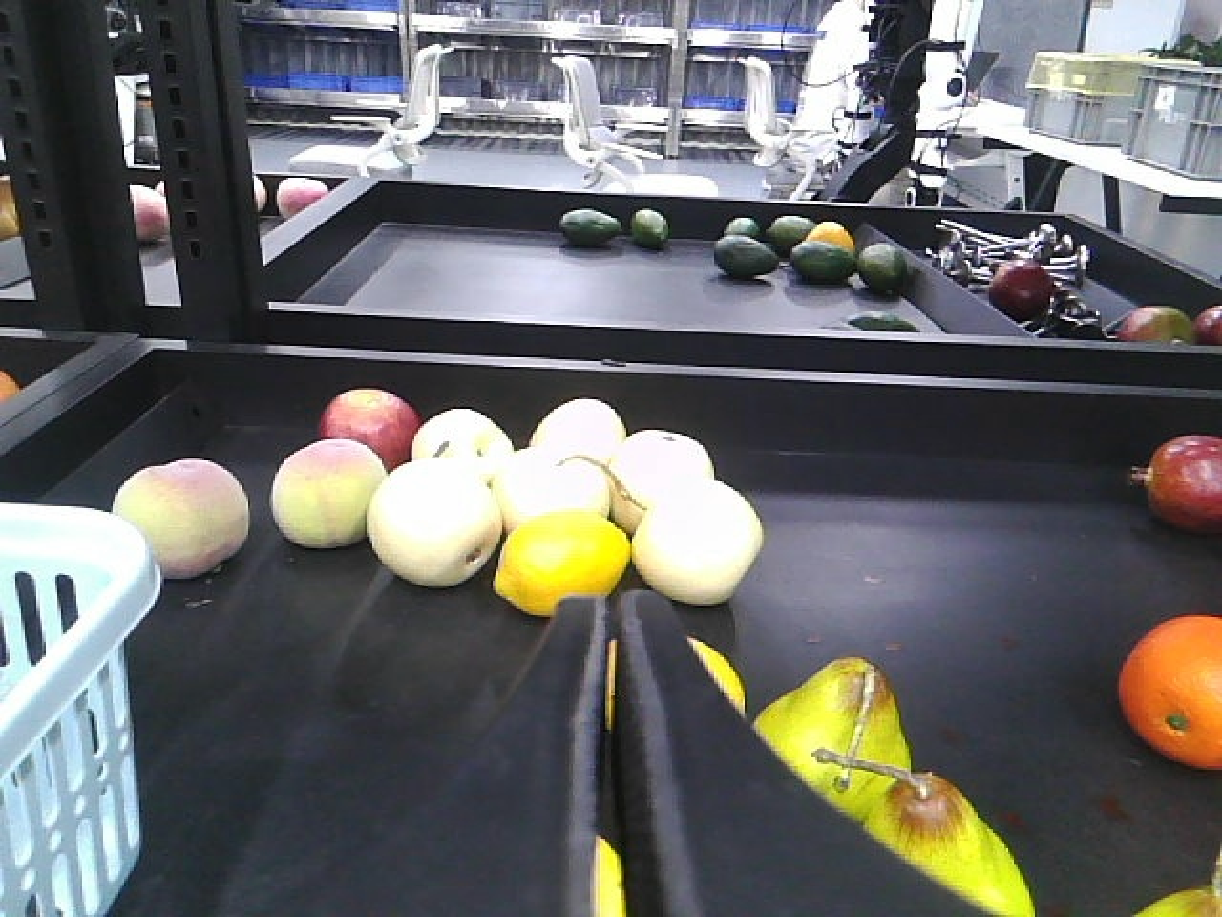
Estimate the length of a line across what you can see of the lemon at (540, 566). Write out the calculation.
Real size ≈ 8.8 cm
Edges: (494, 584), (625, 536)
Size in the image = √((625 − 494)² + (584 − 536)²) = 140 px
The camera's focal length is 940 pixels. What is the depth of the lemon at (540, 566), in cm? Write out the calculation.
Distance = focal length × real size / size in the image = 940 × 8.8 / 140 = 59.1 cm
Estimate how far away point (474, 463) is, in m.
0.679
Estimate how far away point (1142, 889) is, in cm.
43.2
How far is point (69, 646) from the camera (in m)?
0.309
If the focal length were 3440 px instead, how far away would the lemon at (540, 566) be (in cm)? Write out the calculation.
Distance = focal length × real size / size in the image = 3440 × 8.8 / 140 = 216.2 cm
